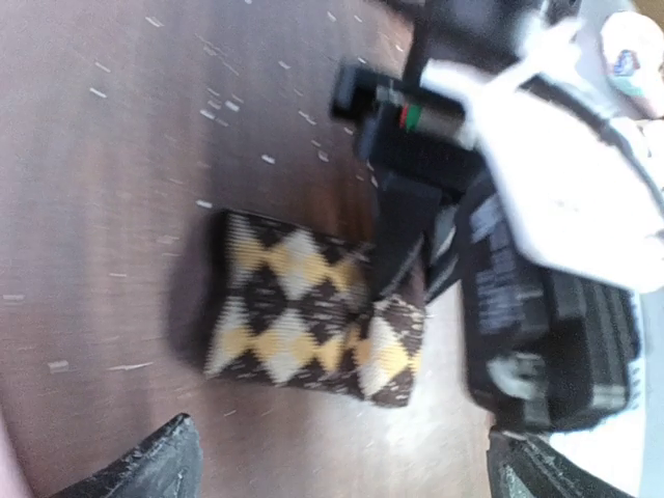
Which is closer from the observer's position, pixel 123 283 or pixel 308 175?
pixel 123 283

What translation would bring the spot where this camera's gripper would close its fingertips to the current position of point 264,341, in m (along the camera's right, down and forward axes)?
(-0.039, -0.012, 0.073)

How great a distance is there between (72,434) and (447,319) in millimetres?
221

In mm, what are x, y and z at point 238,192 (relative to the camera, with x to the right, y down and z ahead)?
(-55, -36, 179)

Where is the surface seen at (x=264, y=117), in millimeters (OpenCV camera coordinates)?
(-45, -83, 191)

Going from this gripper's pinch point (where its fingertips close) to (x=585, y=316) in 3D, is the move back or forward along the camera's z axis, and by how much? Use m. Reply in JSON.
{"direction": "back", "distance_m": 0.051}

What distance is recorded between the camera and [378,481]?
0.164m

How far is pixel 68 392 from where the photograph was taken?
13.7 cm

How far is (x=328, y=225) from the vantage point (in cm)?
18.6

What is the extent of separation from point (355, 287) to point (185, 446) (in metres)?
0.117

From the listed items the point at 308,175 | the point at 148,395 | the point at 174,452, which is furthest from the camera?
the point at 308,175

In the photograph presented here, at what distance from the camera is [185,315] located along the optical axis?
0.528 ft

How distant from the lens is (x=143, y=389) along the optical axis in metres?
0.148

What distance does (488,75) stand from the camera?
91mm

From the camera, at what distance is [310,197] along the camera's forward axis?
0.614ft

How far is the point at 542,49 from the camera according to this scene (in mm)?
83

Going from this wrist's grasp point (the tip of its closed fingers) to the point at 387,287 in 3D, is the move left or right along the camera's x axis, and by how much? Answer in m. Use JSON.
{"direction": "right", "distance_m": 0.019}

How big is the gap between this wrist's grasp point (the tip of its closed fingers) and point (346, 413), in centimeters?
8.0

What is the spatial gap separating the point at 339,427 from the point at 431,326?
74mm

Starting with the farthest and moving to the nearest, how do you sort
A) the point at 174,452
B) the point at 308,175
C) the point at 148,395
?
the point at 308,175, the point at 148,395, the point at 174,452

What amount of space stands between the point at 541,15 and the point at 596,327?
0.316ft

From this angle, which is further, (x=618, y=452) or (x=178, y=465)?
(x=618, y=452)

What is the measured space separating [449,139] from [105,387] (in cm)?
19.0

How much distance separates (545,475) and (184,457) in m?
0.095

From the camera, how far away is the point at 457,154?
0.320 feet

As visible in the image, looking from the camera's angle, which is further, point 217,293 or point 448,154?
point 217,293

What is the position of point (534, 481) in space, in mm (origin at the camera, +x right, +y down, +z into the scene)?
(48, 55, 65)
